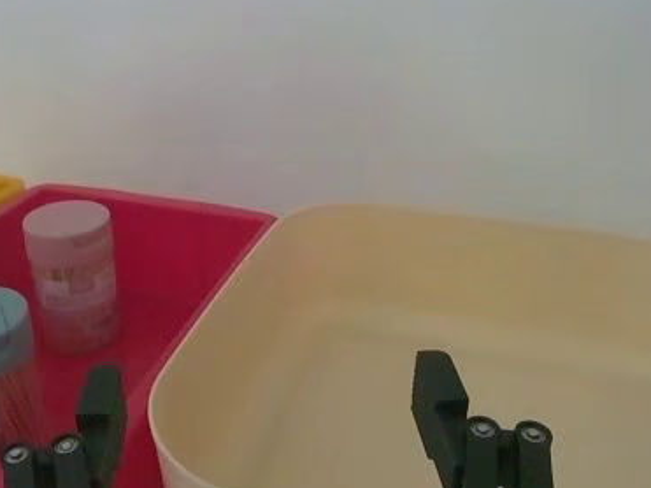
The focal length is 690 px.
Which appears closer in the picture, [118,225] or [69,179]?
[118,225]

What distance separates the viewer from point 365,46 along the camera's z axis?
1.544 feet

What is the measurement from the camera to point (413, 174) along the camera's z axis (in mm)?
504

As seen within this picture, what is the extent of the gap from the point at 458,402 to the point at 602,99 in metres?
0.346

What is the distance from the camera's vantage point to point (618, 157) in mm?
465

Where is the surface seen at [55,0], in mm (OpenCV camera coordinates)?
(-206, -186, 502)

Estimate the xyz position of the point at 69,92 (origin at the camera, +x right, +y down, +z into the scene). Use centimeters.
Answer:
(-20.6, -12.3, 53.5)

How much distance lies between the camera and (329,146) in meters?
0.508

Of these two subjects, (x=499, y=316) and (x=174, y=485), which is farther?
(x=499, y=316)

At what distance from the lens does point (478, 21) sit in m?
0.449

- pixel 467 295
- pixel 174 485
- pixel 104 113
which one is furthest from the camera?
pixel 104 113

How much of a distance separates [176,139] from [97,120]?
0.070 m

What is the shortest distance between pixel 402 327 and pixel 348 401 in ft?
0.253

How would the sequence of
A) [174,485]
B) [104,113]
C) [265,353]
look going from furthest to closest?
[104,113], [265,353], [174,485]

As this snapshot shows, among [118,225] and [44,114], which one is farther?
[44,114]

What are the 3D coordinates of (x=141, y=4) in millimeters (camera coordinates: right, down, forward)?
(-135, -176, 490)

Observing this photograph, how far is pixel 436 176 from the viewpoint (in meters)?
0.500

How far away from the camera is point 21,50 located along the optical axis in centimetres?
52.7

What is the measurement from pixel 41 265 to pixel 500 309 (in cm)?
27.5

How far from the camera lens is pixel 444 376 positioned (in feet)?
0.560

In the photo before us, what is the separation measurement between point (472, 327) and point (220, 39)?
0.264 m

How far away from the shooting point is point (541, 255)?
0.422 m

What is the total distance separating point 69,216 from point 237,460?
0.548 ft
